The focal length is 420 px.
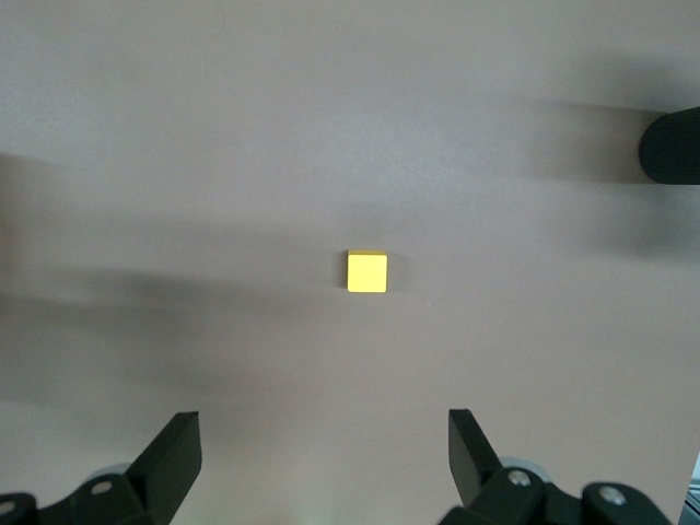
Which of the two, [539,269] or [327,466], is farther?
[327,466]

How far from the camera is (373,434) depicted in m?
0.641

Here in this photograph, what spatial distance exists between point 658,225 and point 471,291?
11.03 inches

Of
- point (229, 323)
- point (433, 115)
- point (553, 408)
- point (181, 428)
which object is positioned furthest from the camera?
point (553, 408)

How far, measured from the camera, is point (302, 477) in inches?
25.63

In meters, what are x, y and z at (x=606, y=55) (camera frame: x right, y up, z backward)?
(0.332, 0.274, -0.548)

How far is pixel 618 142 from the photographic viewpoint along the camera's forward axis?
0.570m

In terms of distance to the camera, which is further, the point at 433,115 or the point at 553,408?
the point at 553,408

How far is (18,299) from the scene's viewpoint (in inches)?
22.97

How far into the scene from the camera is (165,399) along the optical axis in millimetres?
619

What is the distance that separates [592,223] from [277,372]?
1.628ft

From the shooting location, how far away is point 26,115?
1.767 ft

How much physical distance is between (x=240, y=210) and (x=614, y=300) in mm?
550

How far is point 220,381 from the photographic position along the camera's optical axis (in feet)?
2.023

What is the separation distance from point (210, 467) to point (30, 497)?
0.619 metres

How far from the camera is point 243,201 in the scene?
0.569 meters

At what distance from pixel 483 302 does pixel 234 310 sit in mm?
355

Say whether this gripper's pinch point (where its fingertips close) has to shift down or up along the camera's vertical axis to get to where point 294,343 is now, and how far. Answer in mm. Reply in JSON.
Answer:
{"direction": "down", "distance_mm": 55}

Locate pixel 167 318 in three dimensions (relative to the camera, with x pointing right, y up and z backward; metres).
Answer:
(-0.261, -0.077, -0.596)

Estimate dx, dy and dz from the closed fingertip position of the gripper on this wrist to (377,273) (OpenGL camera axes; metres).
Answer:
(0.043, 0.047, -0.388)

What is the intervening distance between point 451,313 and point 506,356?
0.359 ft

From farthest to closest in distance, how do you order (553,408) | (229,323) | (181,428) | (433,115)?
1. (553,408)
2. (229,323)
3. (433,115)
4. (181,428)

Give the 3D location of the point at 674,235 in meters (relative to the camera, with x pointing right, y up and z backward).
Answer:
(0.458, 0.041, -0.597)

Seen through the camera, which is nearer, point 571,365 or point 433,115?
point 433,115

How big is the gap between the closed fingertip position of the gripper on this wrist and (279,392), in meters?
0.486

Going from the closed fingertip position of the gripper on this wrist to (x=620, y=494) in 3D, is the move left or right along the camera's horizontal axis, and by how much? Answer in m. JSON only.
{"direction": "right", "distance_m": 0.071}

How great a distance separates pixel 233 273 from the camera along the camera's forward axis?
58.8 centimetres
